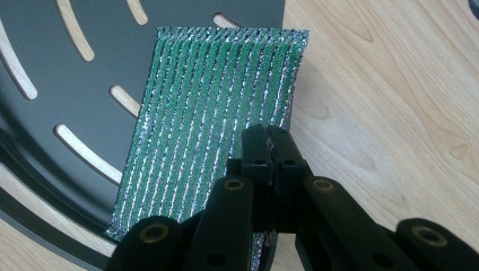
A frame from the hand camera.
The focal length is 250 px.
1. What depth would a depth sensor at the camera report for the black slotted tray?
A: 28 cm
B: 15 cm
B
